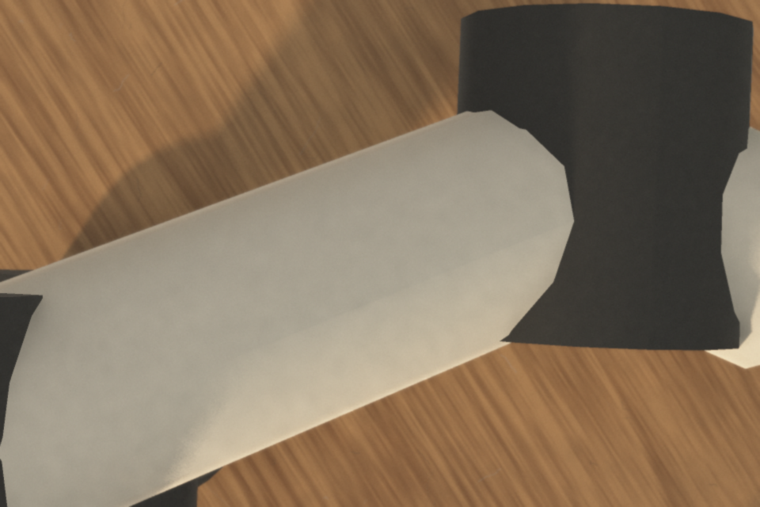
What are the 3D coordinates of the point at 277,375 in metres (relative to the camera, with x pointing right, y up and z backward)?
(-0.029, -0.034, -0.477)

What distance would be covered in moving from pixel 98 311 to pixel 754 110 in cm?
46.8

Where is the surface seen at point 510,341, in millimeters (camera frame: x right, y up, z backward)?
(40, -27, -518)

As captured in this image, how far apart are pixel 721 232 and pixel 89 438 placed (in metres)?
0.203

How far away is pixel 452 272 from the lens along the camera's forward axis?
494 millimetres

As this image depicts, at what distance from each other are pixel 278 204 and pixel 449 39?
36.4 centimetres

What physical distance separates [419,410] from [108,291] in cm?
39.2

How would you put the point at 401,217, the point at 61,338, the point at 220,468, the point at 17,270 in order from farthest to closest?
the point at 220,468 → the point at 17,270 → the point at 401,217 → the point at 61,338

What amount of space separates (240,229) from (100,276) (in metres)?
0.042

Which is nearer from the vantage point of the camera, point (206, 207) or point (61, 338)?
point (61, 338)

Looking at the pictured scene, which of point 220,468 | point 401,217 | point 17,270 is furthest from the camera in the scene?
point 220,468

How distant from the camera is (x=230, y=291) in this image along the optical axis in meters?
0.472

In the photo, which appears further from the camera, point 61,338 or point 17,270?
point 17,270

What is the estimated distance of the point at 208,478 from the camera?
81.0cm

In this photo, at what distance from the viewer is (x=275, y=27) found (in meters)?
0.840

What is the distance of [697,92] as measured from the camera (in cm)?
51.4

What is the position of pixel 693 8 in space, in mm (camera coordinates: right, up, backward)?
(156, 122, -840)

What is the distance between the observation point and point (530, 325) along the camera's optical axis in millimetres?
515

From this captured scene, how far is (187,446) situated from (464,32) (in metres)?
0.168

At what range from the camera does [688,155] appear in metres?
0.513

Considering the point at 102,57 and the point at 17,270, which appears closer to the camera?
the point at 17,270

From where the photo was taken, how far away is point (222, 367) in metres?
0.468

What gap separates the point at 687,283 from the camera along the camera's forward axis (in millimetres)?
514
